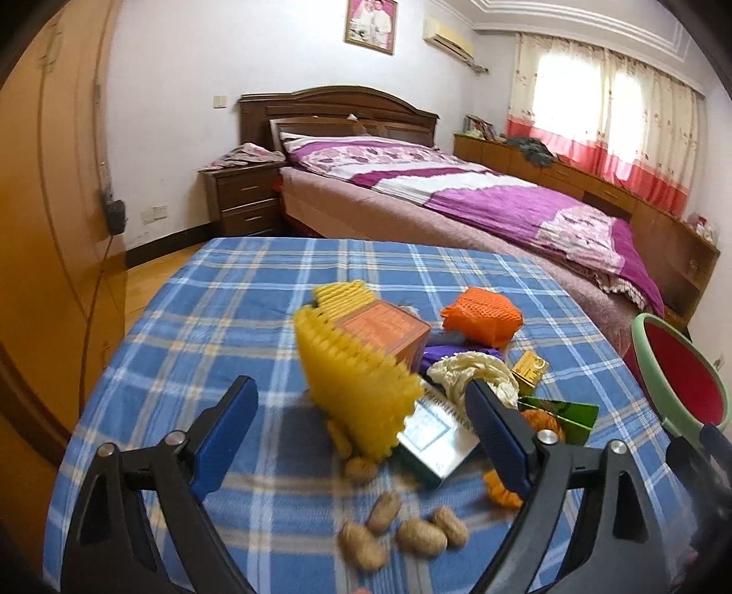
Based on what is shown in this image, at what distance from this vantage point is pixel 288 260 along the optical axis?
0.361 metres

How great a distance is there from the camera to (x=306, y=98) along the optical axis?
1.627 meters

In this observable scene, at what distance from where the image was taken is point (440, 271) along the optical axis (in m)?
0.370

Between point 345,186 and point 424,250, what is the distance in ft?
3.121

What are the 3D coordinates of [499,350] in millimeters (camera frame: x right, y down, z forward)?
(125, 44, 234)

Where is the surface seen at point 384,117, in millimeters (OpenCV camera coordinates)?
(199, -1671, 2142)

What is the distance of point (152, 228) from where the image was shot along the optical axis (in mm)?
1409

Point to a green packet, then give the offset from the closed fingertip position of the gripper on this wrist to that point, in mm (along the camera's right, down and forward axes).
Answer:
(562,416), offset (138, 44, 16)

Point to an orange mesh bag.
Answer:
(484, 320)

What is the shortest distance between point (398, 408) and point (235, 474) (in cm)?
11.2

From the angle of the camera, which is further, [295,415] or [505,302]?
[505,302]

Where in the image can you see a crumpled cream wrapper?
(476, 374)

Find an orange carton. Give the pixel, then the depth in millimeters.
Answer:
(389, 333), 164 millimeters

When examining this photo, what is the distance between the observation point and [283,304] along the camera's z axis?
0.282 metres

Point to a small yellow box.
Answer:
(530,370)

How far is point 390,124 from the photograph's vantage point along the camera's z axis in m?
2.181

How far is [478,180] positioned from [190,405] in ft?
5.723

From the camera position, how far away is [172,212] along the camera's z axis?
4.797ft

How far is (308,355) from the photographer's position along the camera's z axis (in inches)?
5.61

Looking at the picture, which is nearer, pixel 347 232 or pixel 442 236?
pixel 442 236

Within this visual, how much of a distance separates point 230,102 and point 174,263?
1121mm

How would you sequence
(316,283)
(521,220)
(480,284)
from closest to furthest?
(316,283) → (480,284) → (521,220)
